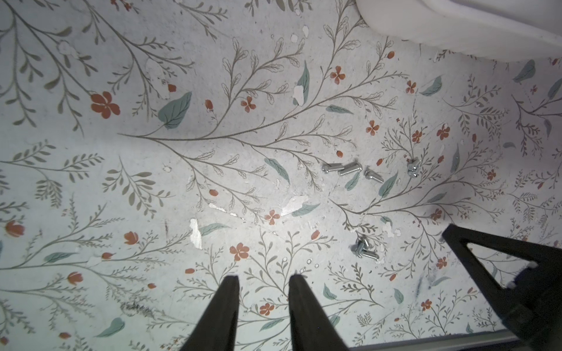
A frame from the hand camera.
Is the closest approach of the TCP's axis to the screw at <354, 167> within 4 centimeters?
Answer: No
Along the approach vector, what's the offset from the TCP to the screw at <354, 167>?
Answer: Around 11.8 centimeters
